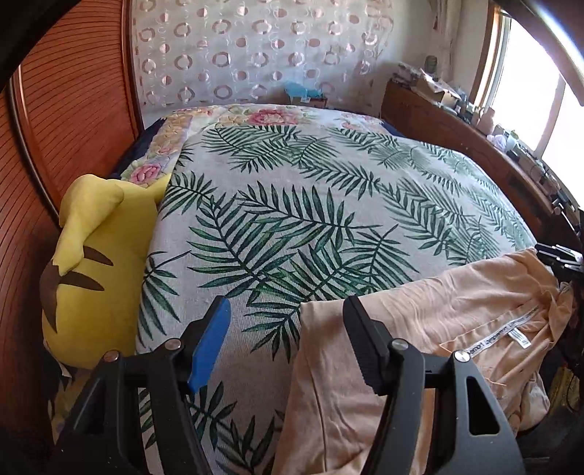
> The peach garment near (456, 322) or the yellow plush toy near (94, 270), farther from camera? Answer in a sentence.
When the peach garment near (456, 322) and the yellow plush toy near (94, 270) are compared by camera distance, the farther is the yellow plush toy.
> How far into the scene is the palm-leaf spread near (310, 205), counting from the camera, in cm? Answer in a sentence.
In this image, the depth of the palm-leaf spread near (310, 205) is roughly 22.3cm.
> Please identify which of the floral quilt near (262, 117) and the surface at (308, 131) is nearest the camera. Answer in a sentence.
In the comparison between the floral quilt near (262, 117) and the surface at (308, 131), the closer to the camera is the surface at (308, 131).
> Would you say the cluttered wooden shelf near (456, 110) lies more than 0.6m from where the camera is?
Yes.
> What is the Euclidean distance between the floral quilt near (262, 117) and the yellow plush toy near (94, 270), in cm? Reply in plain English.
Straight-line distance, the floral quilt near (262, 117) to the yellow plush toy near (94, 270): 108.8cm.
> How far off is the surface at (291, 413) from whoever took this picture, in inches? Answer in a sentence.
The distance between the lens and the surface at (291, 413) is 3.9in.
